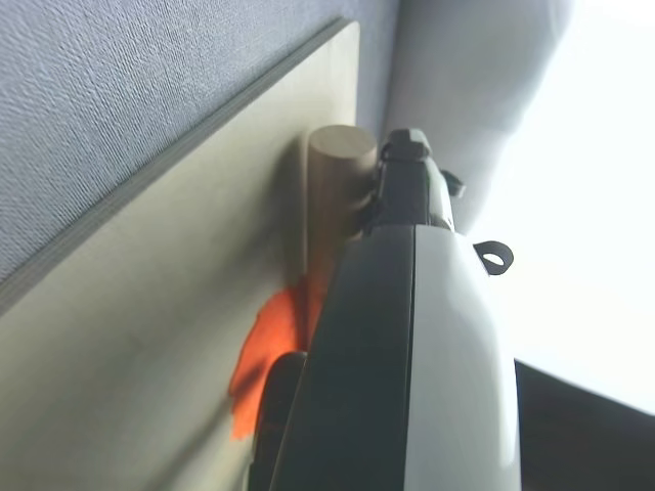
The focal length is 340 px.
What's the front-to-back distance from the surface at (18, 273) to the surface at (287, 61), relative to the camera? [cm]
roughly 4 cm

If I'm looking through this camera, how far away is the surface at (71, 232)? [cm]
roughly 6 cm

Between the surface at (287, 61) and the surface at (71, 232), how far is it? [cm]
roughly 7 cm

